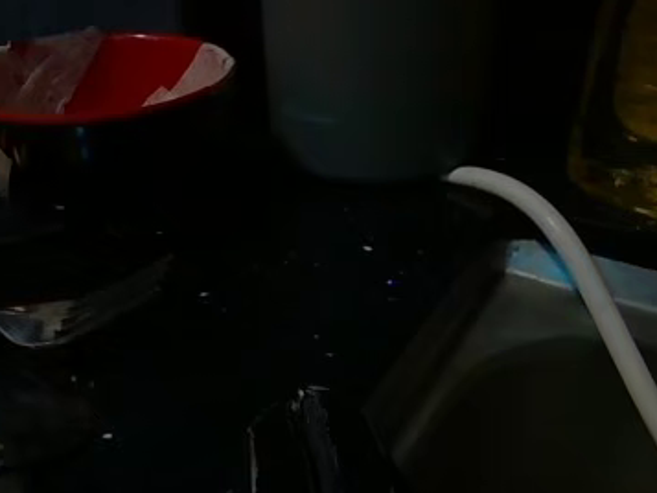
Report the depth value at the red bowl at [94, 72]. Report lengths in millimetres. No need to be exact. Answer in JSON. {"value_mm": 380}
What is the depth value of point [451, 203]? Report lengths in millimetres. No need to be exact. Answer in JSON. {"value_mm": 376}
Using depth, how far is point [473, 21] from the red bowl at [94, 72]? Report lengths in millimetres. No need to be exact. Answer in JSON. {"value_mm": 187}
Is point [367, 291] more in the foreground than point [518, 173]? Answer in JSON. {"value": true}
From the camera, how far is point [486, 262]? Report lengths in millimetres. No need to be exact. Answer in JSON. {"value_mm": 355}
Estimate depth: point [96, 70]. Report lengths in millimetres. No need to be exact. Answer in JSON. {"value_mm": 380}
